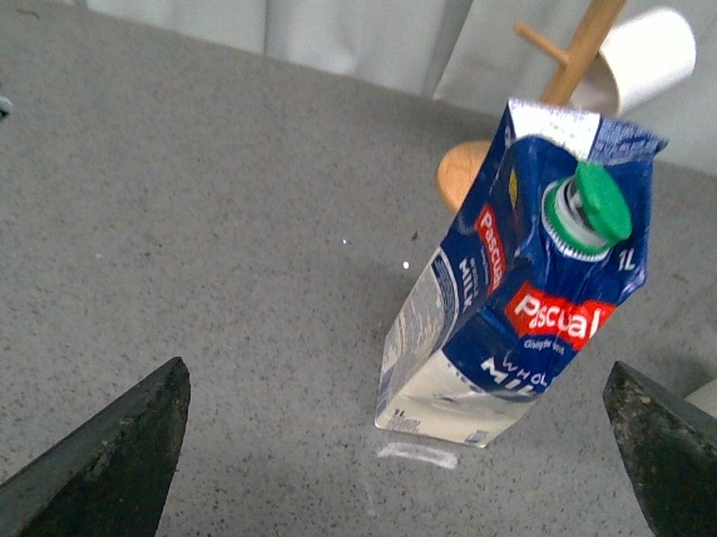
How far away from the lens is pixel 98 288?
0.338 m

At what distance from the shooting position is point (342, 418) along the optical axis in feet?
1.031

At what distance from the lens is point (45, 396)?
286 millimetres

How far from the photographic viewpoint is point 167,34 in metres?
0.555

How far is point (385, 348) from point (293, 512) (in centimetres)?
12.2

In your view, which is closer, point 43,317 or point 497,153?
point 497,153

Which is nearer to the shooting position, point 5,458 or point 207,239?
point 5,458

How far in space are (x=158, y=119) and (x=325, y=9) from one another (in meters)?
0.208

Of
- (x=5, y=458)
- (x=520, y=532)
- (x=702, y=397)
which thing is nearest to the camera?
(x=5, y=458)

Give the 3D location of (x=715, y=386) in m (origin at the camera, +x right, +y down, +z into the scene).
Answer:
(0.244, 0.081, 0.342)

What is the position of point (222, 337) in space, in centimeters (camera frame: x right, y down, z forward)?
(-9.1, 4.6, 33.3)

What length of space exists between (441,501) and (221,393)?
149 mm

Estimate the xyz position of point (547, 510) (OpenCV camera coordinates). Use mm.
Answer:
(116, 149, 304)

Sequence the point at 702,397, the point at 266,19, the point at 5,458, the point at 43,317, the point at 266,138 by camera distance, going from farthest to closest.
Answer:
1. the point at 266,19
2. the point at 266,138
3. the point at 702,397
4. the point at 43,317
5. the point at 5,458

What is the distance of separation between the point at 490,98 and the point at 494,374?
17.01 inches

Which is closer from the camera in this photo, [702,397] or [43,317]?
[43,317]

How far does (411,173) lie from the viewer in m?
0.483

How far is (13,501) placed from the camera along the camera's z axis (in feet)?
0.199

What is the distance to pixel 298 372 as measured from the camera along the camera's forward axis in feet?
1.077

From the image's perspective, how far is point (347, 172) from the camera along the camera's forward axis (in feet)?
1.529

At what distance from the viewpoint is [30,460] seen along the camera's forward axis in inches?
10.39

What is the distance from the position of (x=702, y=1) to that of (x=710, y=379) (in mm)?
333

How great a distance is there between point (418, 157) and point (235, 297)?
0.802ft
